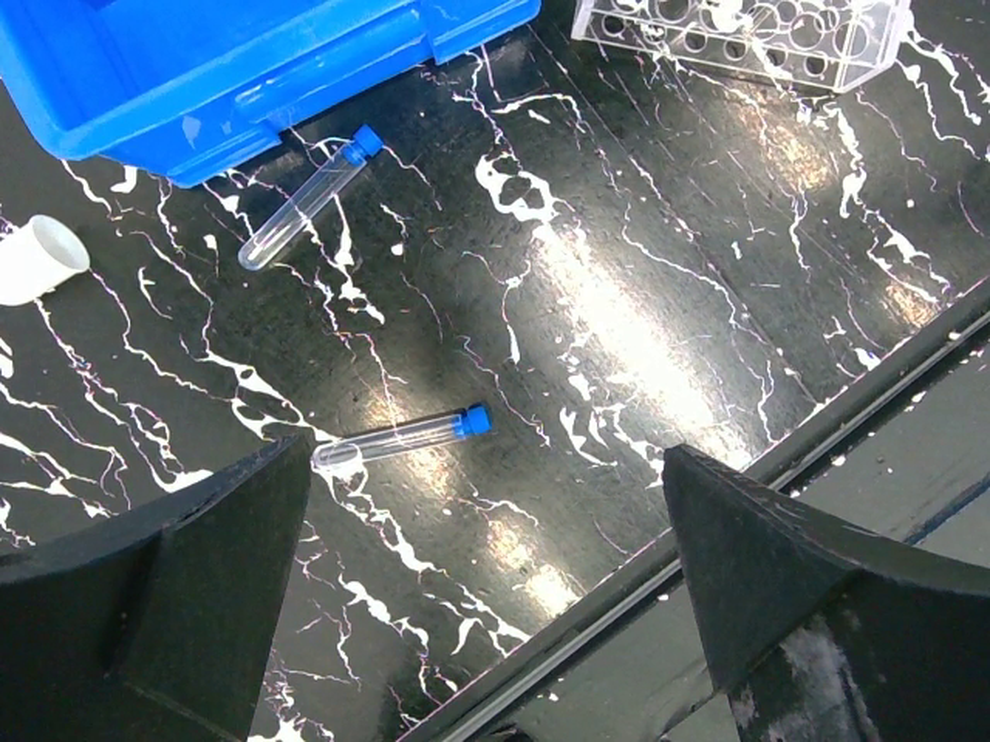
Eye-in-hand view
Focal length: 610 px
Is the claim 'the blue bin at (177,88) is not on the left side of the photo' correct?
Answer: no
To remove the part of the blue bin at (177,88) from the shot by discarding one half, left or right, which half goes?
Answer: left
